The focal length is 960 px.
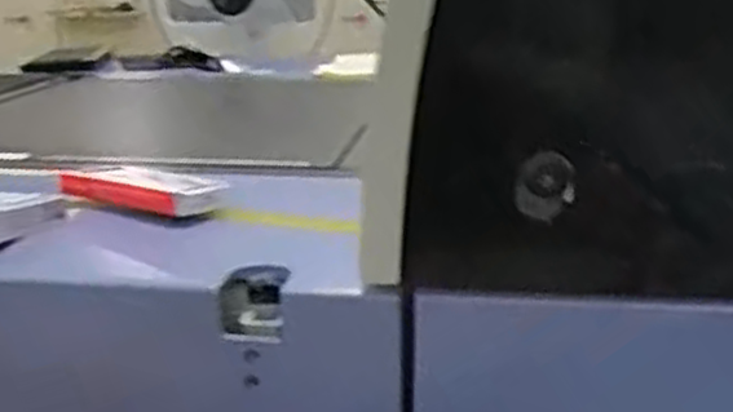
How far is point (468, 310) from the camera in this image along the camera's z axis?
65.9cm

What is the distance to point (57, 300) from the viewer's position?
0.71 metres

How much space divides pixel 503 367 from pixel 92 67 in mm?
1403

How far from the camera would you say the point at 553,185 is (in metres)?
0.62

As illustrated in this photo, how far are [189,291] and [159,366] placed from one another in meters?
0.07

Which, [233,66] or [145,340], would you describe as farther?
[233,66]

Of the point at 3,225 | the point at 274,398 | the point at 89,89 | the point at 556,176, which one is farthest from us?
the point at 89,89

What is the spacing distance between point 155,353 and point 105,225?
0.606 ft

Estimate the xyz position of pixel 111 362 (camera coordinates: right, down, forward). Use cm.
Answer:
(-19.2, 11.8, 72.2)

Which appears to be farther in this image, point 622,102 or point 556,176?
point 622,102

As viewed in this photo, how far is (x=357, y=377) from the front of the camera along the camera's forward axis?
0.70 m

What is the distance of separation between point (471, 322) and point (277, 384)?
0.15m

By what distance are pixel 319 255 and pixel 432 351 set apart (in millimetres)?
128

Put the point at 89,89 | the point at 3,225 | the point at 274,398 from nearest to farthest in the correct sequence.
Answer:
the point at 274,398 → the point at 3,225 → the point at 89,89

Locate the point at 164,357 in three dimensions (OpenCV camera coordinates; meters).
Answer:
(-0.151, 0.113, 0.715)

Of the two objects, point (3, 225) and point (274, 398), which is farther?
point (3, 225)

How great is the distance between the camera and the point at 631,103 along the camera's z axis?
195.2 cm

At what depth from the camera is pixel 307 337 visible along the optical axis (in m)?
0.69

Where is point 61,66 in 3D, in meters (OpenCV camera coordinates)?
(-0.607, -0.278, 1.914)

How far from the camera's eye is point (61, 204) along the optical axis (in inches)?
35.31

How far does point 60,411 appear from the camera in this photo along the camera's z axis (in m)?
0.73

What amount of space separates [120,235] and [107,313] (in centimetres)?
13.7

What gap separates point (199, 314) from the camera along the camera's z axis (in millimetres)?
707
